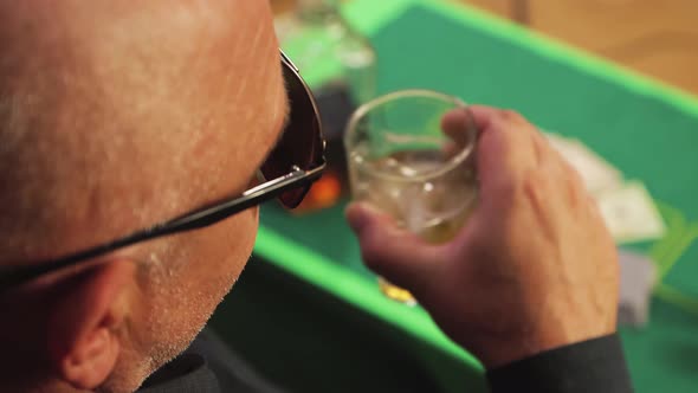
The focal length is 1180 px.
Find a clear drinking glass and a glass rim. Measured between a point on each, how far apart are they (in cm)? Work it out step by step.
Clear drinking glass: at (413, 166), depth ≈ 67.0 cm
Glass rim: at (408, 95), depth ≈ 66.8 cm
Offset across the image ≈ 4.0 cm
Depth offset = 67.0 - 66.8 = 0.2 cm
Straight-line distance = √(offset across the image² + depth offset²) = √(4.0² + 0.2²) = 4.0 cm
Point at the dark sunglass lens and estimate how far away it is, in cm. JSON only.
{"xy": [296, 139], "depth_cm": 51.8}
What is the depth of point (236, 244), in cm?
50.8
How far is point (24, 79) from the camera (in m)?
0.430
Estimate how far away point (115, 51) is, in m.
0.437
